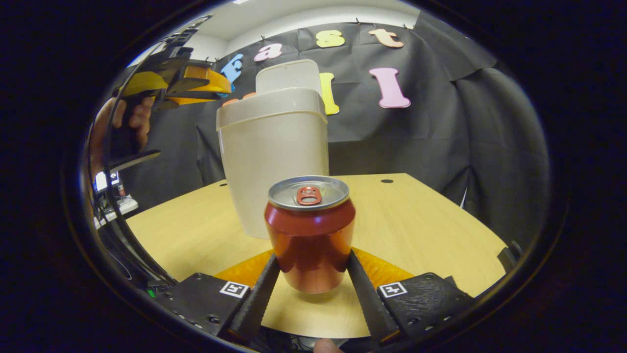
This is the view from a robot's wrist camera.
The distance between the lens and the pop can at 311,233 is 0.084m.
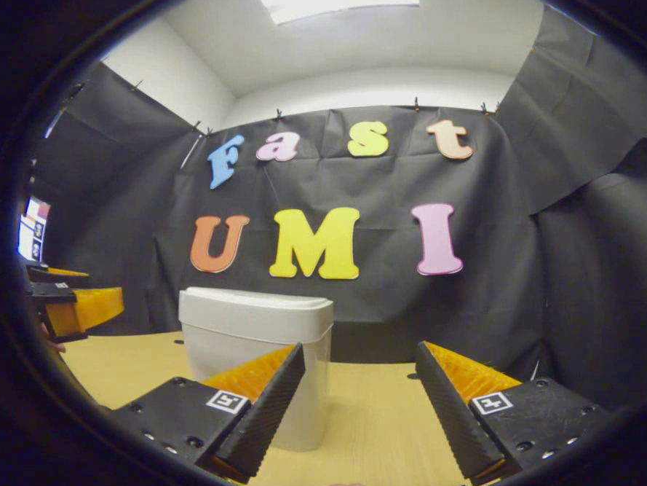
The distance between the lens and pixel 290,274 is 0.890m.
